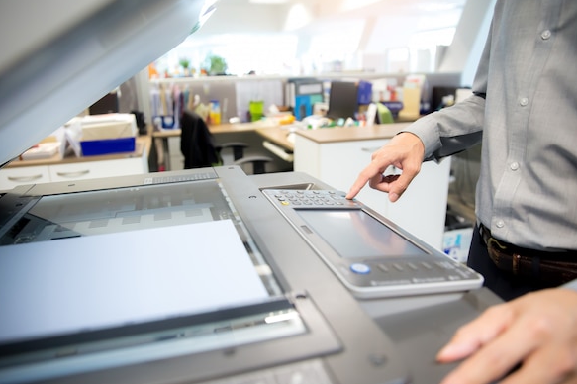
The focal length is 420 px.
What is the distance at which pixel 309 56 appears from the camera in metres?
10.6

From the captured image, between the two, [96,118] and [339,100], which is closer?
[96,118]

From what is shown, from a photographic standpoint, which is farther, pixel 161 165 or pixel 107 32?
pixel 161 165

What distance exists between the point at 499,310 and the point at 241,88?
3.62 meters

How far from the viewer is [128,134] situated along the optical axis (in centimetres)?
221

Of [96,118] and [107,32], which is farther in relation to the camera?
[96,118]

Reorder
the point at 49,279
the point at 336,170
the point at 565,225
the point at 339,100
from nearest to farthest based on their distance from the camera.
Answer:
1. the point at 49,279
2. the point at 565,225
3. the point at 336,170
4. the point at 339,100

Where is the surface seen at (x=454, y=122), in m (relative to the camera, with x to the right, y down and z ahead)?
(0.35, -0.15, 0.89)

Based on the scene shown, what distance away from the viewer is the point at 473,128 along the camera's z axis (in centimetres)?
93

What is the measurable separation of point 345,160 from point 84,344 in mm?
1912

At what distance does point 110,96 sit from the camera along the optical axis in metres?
3.09

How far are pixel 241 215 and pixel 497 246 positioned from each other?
0.52m

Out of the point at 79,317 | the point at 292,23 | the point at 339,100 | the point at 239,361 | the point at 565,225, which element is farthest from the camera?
the point at 292,23

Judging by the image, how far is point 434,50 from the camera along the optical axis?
4.63 m

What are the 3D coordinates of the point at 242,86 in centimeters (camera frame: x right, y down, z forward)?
(-41, -94, 377)

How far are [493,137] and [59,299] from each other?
774mm

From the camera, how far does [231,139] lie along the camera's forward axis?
3619 millimetres

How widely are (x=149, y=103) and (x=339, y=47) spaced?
27.0 ft

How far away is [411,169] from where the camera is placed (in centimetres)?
77

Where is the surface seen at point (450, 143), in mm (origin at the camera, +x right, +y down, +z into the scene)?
(353, -107, 923)

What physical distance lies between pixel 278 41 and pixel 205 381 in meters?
12.1

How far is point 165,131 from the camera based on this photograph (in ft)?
11.1

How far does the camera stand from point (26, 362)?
0.33 meters
